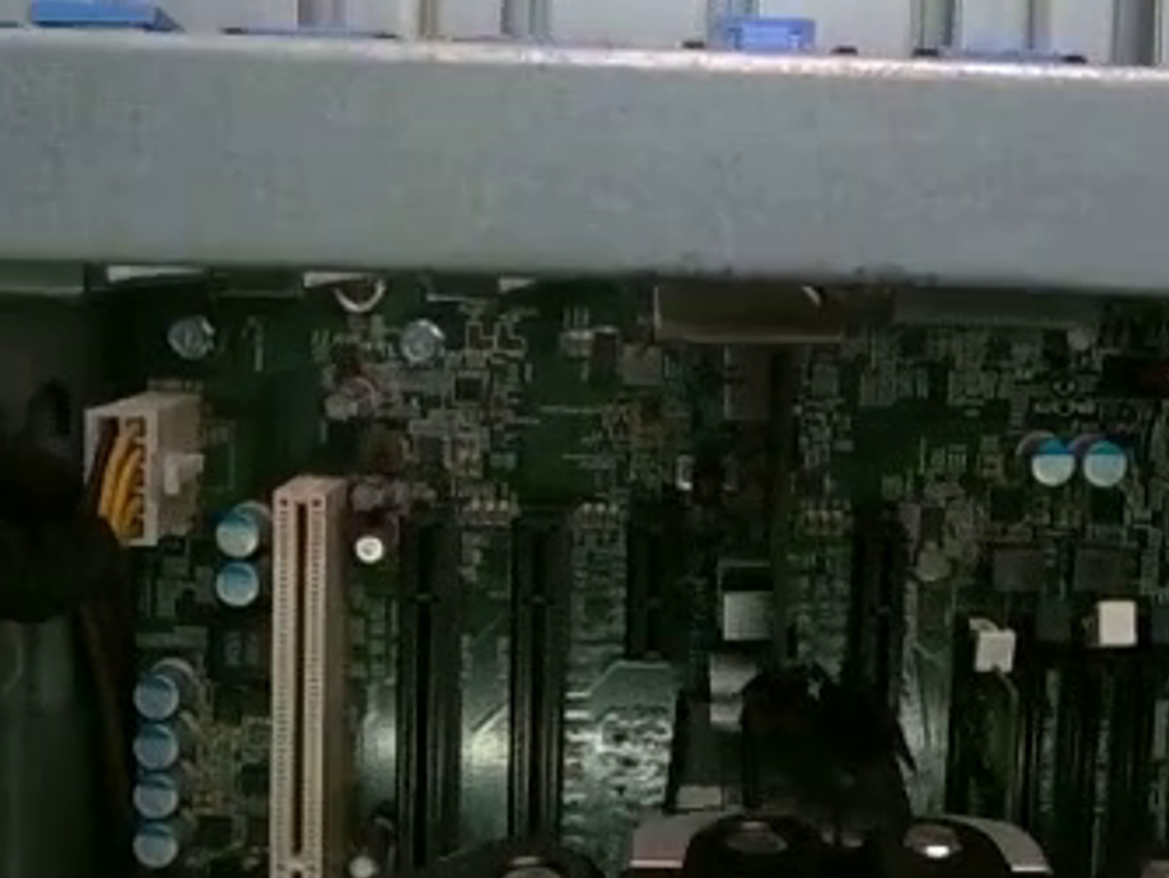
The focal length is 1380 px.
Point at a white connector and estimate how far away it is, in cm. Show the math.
Pixel: (159, 425)
Endpoints: (143, 393), (143, 543)
Span in the image = 543 - 393 = 150 px
Physical span ≈ 2.5 cm
Depth = focal length * physical span / span in the image = 1380 * 2.5 / 150 = 23.0 cm
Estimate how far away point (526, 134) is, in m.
0.10
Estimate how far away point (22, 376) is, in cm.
22.4
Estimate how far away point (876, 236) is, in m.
0.10
